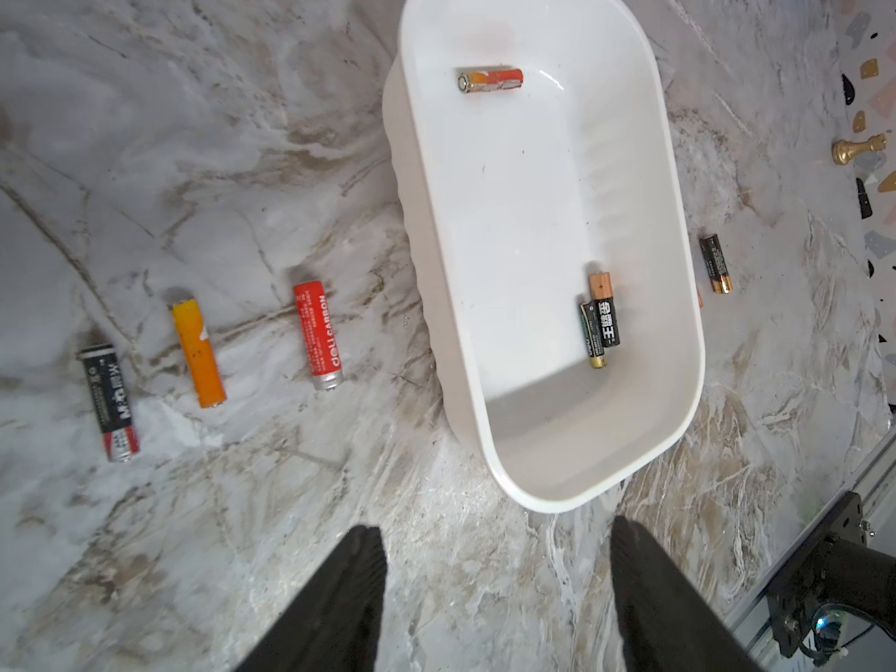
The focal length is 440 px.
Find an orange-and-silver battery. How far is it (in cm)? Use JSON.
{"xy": [474, 80], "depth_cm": 26.2}
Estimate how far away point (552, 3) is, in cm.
23.6
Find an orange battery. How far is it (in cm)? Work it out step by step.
Pixel: (187, 317)
Edge pixels: (183, 302), (215, 405)
Size in pixels = √((215 - 183)² + (405 - 302)²) = 108 px
True size ≈ 4.3 cm
Depth = focal length × true size / size in pixels = 440 × 4.3 / 108 = 17.5 cm
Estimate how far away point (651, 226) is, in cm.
27.4
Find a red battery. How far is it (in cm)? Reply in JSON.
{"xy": [308, 292], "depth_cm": 20.5}
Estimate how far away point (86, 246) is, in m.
0.174
